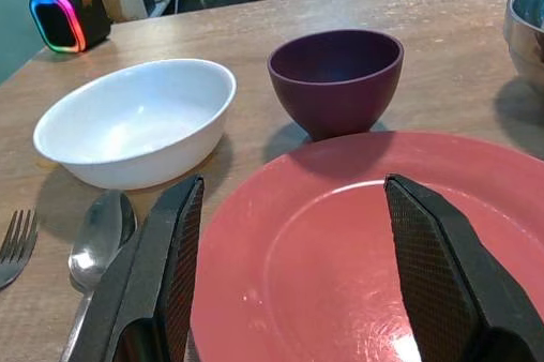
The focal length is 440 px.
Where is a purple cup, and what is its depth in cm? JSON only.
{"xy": [330, 70], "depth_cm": 35.9}
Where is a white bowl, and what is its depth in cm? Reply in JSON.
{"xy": [131, 131], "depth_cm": 37.9}
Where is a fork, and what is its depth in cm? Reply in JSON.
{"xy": [12, 259], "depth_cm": 27.4}
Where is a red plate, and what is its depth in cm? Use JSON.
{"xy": [300, 314], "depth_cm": 20.4}
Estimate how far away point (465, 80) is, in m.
0.362
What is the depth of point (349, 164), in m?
0.275
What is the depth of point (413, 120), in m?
0.320
